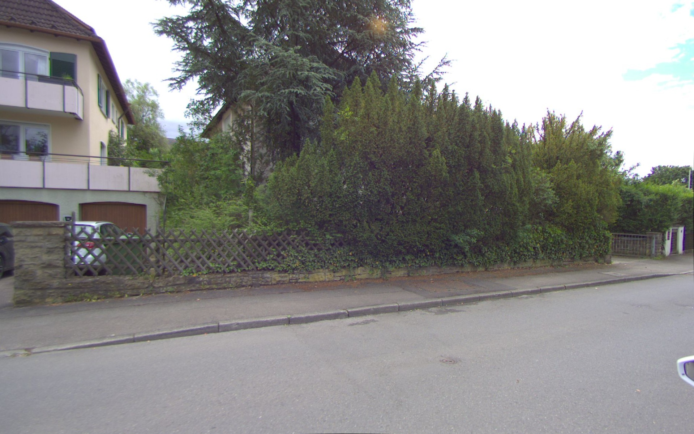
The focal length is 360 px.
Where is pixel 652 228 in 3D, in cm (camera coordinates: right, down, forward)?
(1386, 39, 1629)

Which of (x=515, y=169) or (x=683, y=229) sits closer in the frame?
(x=515, y=169)

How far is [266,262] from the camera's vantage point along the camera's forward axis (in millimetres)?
7167

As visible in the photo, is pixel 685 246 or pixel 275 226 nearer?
pixel 275 226

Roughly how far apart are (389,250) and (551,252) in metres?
6.27

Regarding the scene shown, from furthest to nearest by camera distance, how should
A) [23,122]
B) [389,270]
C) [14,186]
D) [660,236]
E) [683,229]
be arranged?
[683,229] > [660,236] > [23,122] > [14,186] > [389,270]

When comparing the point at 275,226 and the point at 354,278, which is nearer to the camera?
the point at 275,226

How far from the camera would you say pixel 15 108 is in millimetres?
13353

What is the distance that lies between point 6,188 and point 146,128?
3535 centimetres

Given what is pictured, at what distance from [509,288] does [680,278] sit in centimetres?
667

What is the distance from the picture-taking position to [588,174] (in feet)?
39.1

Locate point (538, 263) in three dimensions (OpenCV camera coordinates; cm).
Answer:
(599, 132, 1127)

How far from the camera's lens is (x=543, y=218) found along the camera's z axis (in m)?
11.4

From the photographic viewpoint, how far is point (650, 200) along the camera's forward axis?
16546 mm

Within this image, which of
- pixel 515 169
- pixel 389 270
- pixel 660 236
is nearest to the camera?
pixel 389 270

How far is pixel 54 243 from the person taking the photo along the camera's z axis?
5.74 meters

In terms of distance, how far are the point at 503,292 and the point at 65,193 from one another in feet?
48.7

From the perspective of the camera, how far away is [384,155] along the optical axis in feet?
24.7

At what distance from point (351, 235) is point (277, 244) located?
66.6 inches

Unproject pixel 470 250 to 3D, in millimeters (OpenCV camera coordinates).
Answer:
(3333, 813, 9805)

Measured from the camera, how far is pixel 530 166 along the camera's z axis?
40.7ft

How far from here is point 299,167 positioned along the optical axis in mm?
7427

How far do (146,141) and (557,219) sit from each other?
48008 millimetres
